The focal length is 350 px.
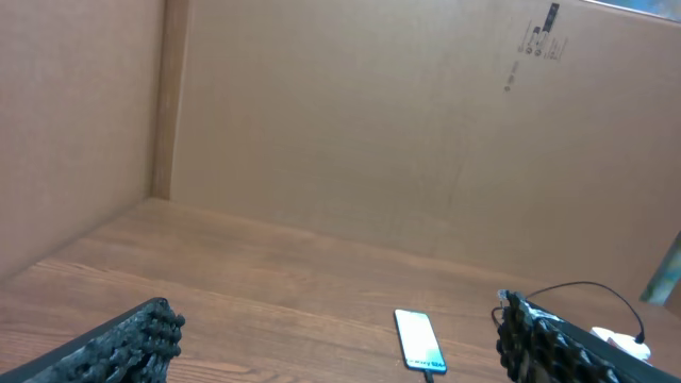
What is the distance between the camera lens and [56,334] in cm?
51.8

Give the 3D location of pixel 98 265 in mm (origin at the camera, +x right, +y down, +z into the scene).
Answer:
(-488, 147, 686)

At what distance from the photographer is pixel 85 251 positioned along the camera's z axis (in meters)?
0.718

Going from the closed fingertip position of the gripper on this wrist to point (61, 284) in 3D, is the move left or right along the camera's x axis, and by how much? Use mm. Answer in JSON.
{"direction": "left", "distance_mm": 504}

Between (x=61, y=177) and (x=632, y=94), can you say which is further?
(x=632, y=94)

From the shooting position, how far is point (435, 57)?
2.948 feet

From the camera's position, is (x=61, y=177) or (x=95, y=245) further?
(x=95, y=245)

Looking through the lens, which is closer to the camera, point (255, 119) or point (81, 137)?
point (81, 137)

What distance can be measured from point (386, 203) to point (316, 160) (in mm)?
241

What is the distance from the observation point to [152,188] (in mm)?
1044

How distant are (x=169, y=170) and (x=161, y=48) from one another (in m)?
0.337

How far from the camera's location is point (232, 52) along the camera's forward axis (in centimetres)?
91.4

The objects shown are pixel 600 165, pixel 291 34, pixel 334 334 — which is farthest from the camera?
pixel 600 165

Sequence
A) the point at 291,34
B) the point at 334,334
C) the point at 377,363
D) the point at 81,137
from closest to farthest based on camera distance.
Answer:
1. the point at 377,363
2. the point at 334,334
3. the point at 81,137
4. the point at 291,34

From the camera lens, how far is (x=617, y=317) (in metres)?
0.935

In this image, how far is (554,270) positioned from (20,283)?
51.17 inches

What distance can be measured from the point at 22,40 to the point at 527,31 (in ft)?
3.431

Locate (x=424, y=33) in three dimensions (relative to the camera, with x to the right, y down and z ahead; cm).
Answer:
(21.1, -40.7, 88.3)

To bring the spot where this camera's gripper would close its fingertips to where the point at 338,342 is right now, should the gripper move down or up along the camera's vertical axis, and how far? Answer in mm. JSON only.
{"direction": "down", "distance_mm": 240}

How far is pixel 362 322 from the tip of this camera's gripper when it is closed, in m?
0.640

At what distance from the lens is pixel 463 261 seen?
105.9 centimetres

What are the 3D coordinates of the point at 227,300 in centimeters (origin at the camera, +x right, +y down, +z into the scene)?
(-22.2, 21.0, 66.9)

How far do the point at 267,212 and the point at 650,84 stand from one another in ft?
3.580

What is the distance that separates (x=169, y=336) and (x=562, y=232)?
3.819 feet

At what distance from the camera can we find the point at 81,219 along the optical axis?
2.514 ft

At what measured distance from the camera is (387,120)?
3.116 feet

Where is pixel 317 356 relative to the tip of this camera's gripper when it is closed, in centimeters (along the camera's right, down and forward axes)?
(-4.0, 24.7, 49.2)
